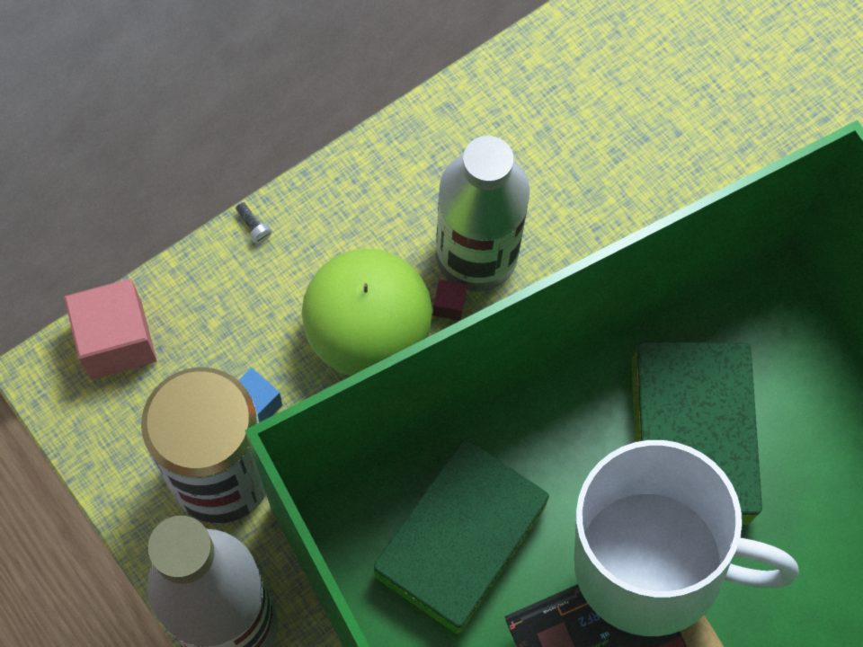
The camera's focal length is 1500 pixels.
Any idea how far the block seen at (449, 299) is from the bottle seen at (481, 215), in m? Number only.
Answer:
0.094
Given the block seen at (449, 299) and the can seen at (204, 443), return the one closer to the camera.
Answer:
can
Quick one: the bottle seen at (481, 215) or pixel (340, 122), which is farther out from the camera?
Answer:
pixel (340, 122)
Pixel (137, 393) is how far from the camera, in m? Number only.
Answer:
0.992
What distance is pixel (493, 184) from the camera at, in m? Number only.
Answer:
0.899
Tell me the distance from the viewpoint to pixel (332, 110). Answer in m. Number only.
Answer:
1.683
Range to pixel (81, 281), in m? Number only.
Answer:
1.625
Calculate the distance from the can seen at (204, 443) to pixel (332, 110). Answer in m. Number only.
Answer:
0.884
